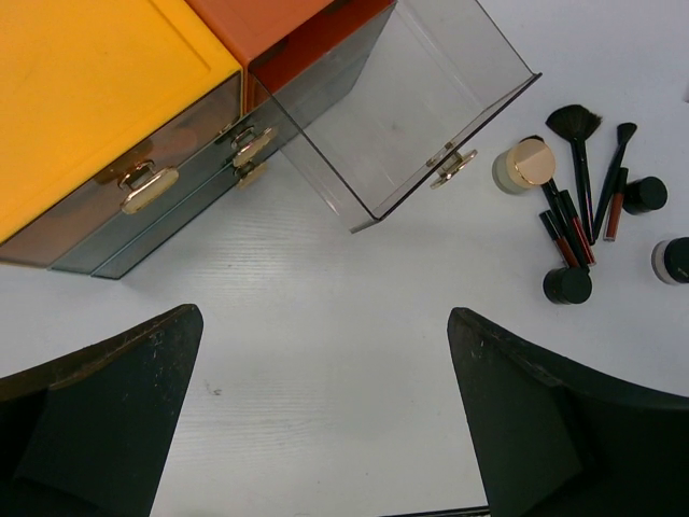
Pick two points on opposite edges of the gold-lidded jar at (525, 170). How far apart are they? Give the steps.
Real span ≈ 5.5 cm
Opposite edges: (512, 147), (536, 188)
Apparent span = sqrt((536 - 512)^2 + (188 - 147)^2) = 48 px
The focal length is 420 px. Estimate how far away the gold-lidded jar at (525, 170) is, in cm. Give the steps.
Depth = focal length * real span / apparent span = 420 * 5.5 / 48 = 48.1 cm
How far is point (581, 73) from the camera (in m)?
0.57
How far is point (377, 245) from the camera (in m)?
0.48
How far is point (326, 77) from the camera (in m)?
0.37
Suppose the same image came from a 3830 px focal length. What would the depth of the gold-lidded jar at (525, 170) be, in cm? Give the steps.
Depth = focal length * real span / apparent span = 3830 * 5.5 / 48 = 438.9 cm
